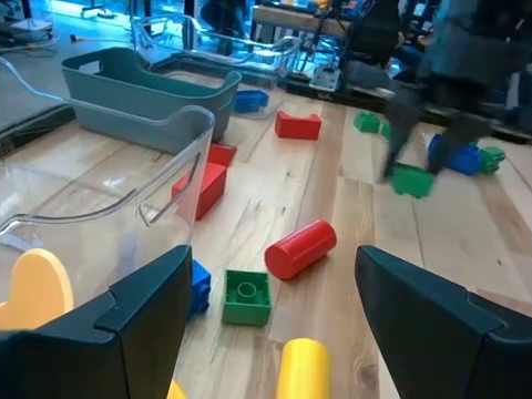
Hey, how wide's the green block at (246, 297)? Answer in cm. Use a full sentence. Side to side, the width of the green block at (246, 297) is about 3.2 cm.
I'm trying to tell which is farther from the camera, the blue block at (463, 164) or the yellow cylinder at (306, 372). Use a full sentence. Given the blue block at (463, 164) and the yellow cylinder at (306, 372), the farther one from the lens is the blue block.
Can you tell how far the red block at (294, 128) is from the camera? Answer in cm. Use a full sentence. Relative to the camera, the red block at (294, 128) sits at a depth of 51.8 cm.
